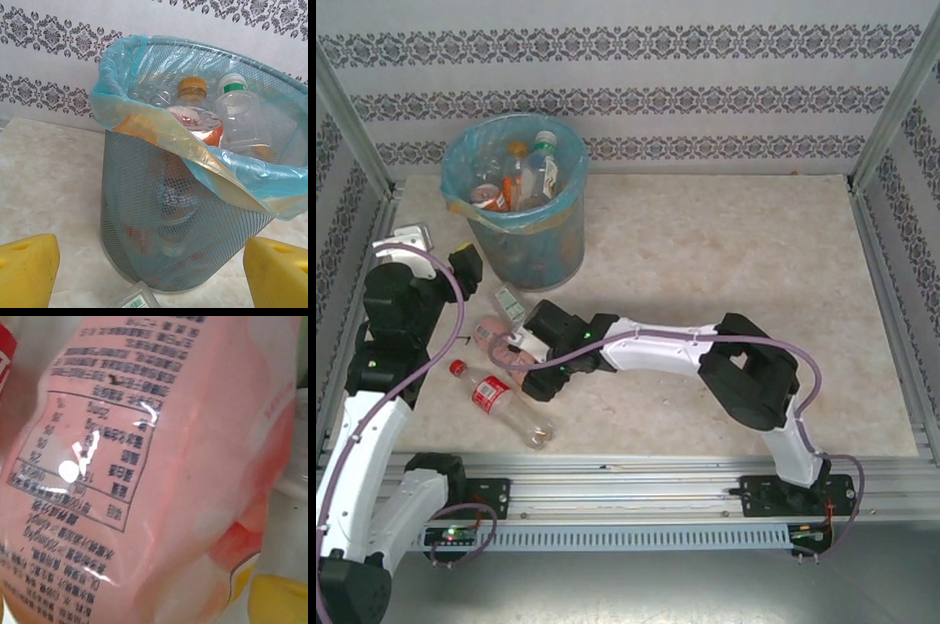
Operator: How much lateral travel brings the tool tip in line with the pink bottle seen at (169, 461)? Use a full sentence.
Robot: The sideways correction needed to align the end effector with the pink bottle seen at (169, 461) is 8 millimeters right.
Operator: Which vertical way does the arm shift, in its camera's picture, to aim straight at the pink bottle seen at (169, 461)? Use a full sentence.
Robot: Going by the hand-eye camera, the hand must shift toward the pink bottle seen at (169, 461) up.
